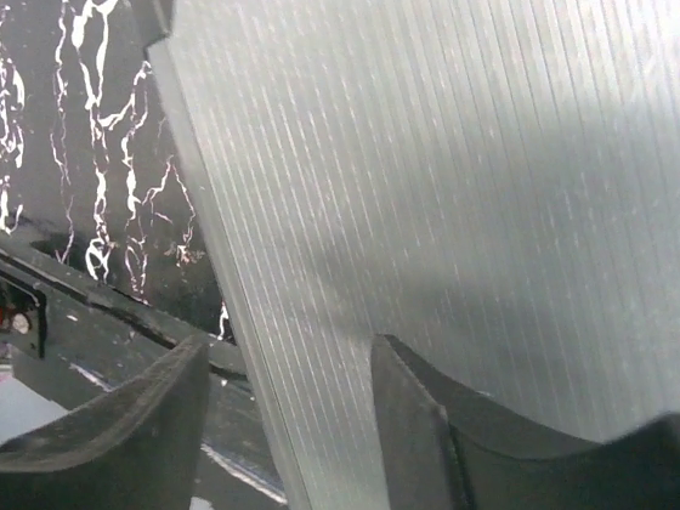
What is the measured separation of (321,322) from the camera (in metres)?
0.196

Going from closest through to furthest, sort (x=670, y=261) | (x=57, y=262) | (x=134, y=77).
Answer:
(x=670, y=261)
(x=134, y=77)
(x=57, y=262)

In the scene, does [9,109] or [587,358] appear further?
[9,109]

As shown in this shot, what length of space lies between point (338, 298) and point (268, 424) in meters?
0.069

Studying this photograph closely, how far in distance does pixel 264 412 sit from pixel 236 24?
0.150 metres

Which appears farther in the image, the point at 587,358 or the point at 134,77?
the point at 134,77

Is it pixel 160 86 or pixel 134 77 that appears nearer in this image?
pixel 160 86

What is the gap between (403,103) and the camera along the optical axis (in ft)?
0.522

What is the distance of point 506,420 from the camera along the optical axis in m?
0.084

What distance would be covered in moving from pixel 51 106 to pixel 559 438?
1.406 feet

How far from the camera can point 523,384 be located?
0.165m

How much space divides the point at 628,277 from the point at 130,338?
370 millimetres

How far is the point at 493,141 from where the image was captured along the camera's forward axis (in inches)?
5.98

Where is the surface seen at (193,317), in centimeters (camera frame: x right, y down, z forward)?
(-10.5, 4.5, 36.9)

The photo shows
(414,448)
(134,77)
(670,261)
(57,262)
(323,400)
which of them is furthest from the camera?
(57,262)

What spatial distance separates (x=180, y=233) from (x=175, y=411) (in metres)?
0.275

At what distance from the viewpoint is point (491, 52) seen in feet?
0.479

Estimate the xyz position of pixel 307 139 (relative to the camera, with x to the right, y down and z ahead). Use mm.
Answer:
(-11, -39, 180)

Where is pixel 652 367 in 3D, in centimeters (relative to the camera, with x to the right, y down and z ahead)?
(8.4, 3.1, 14.8)

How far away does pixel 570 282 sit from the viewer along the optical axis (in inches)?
5.98

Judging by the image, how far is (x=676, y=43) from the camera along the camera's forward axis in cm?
13.0

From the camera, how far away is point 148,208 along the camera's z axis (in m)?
0.366

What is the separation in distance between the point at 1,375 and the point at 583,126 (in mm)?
593
